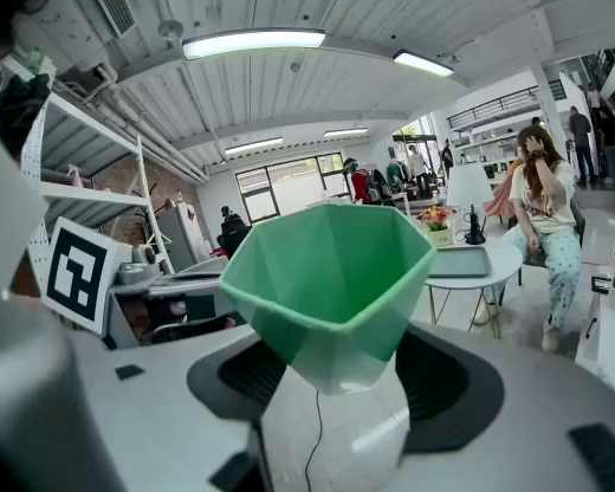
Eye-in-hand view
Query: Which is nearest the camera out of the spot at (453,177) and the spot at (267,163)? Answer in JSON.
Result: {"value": "spot at (453,177)"}
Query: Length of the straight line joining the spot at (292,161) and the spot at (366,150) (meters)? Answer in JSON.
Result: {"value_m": 2.42}
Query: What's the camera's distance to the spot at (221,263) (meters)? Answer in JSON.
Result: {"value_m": 1.45}
